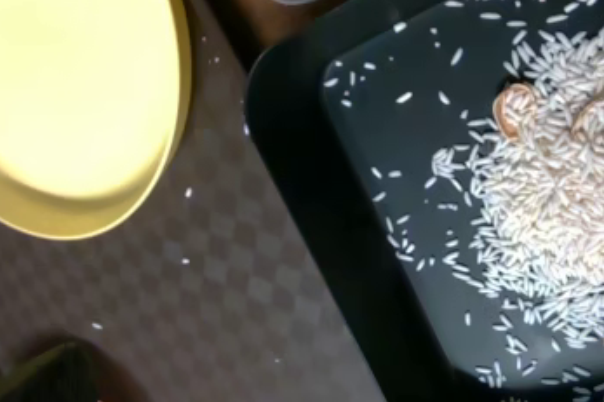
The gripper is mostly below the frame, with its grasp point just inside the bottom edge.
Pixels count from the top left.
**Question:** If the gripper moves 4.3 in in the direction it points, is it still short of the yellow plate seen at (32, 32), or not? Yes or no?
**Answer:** yes

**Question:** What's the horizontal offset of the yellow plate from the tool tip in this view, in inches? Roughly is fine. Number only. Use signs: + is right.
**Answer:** -6

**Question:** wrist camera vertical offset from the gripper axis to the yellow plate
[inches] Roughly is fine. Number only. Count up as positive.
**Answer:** +1

